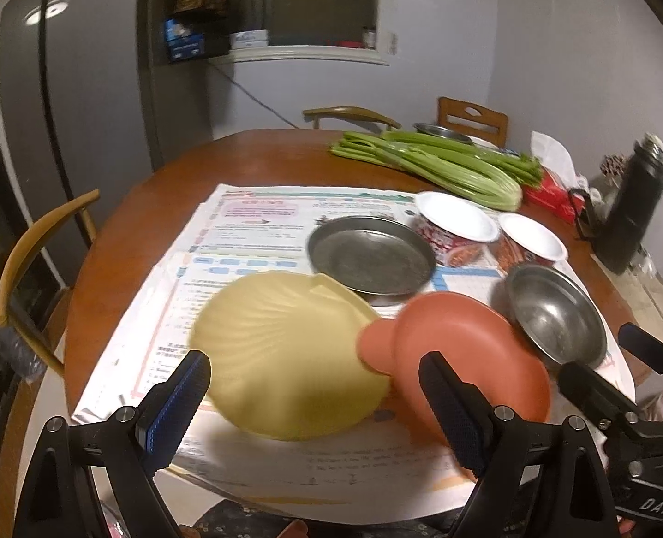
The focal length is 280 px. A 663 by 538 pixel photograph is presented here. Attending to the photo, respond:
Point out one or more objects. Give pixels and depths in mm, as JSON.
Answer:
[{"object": "flat steel plate", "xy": [371, 260], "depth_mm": 309}, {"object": "steel bowl", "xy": [556, 316], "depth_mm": 255}, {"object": "orange bear-shaped plate", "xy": [470, 352], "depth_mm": 217}, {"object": "round wooden table", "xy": [240, 159], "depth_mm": 546}, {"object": "yellow shell-shaped plate", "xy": [290, 357], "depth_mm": 205}]

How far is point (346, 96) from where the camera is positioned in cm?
127.0

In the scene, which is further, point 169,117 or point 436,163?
point 169,117

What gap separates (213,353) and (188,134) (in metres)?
1.196

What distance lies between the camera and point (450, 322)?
0.232 m

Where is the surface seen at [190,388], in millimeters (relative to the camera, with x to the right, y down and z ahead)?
(-49, 42, 85)

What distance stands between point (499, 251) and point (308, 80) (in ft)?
4.310

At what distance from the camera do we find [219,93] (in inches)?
46.49

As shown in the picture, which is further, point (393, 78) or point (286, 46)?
point (393, 78)

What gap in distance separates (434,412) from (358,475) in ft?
0.318

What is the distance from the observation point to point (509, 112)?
3.585 feet

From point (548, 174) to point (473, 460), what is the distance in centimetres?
67.0

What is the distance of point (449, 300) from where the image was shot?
0.771 feet

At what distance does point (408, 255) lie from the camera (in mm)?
320

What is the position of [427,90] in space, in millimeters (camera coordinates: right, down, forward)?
(526, -958, 1244)

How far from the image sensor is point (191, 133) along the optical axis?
1.054 m

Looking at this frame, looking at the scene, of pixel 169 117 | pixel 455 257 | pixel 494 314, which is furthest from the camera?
pixel 169 117

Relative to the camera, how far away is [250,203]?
0.392 meters
